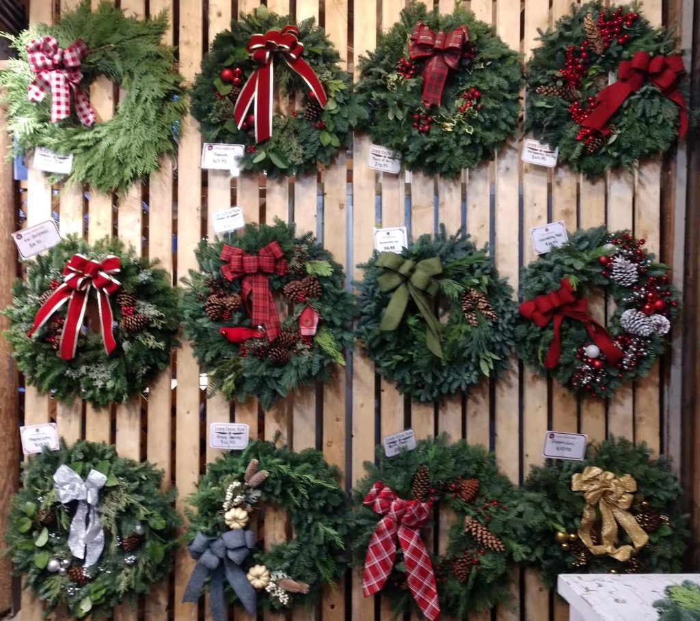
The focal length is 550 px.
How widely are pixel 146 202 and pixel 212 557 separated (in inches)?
62.6

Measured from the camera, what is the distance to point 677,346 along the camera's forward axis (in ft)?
7.98

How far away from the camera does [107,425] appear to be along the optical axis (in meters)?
2.44

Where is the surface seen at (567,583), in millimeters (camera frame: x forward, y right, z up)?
(1878, 746, -940)

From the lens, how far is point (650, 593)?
1.78 m

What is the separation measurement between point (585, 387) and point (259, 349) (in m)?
1.39

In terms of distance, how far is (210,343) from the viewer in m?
2.31

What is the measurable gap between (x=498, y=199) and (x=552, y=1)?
96cm

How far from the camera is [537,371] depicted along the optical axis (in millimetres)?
2398

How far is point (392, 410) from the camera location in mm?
2439

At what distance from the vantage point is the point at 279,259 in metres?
2.32

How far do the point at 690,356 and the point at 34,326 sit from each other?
9.24 feet

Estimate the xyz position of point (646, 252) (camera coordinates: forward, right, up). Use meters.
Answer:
(2.34, 1.27, 0.25)

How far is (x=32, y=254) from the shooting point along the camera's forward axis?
95.5 inches

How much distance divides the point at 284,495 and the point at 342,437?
1.17ft

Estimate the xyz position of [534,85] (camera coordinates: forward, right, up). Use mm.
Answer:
(2414, 817, 994)

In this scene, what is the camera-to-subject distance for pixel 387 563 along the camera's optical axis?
2.20m

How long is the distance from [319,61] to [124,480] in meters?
1.97
